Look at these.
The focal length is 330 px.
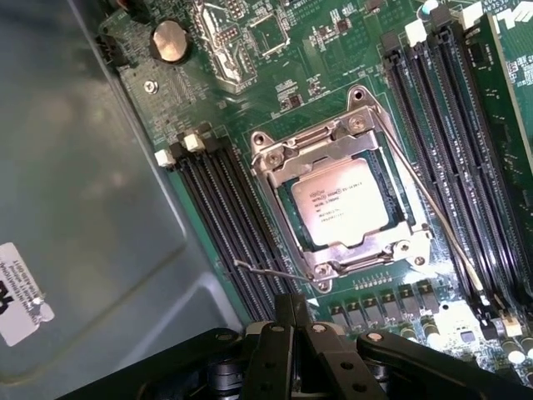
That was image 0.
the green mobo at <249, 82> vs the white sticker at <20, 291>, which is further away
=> green mobo
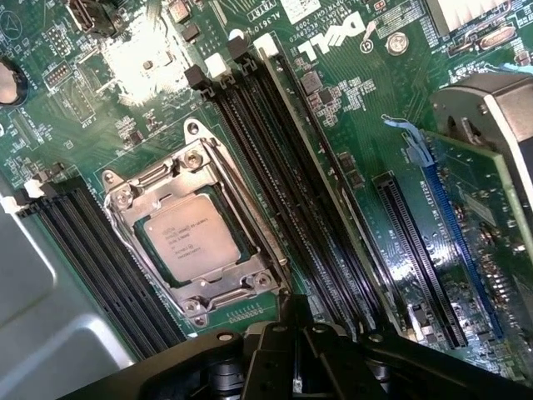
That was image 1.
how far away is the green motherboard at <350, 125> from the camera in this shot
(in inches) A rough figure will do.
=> 6
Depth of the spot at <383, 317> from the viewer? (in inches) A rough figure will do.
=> 6
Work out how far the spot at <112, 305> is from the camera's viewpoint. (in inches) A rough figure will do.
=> 8
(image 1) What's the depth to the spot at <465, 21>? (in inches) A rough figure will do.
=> 4
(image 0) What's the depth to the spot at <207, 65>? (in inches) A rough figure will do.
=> 7
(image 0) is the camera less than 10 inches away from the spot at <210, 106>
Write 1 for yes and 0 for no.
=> 1
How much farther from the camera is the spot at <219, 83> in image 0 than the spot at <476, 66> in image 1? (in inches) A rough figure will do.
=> 2
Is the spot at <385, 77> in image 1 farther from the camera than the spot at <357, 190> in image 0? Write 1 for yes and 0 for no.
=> 0
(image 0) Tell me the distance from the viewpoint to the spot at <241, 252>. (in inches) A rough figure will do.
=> 8
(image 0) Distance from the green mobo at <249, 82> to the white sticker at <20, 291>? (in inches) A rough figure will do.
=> 5
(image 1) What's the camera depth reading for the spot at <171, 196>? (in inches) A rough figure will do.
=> 6
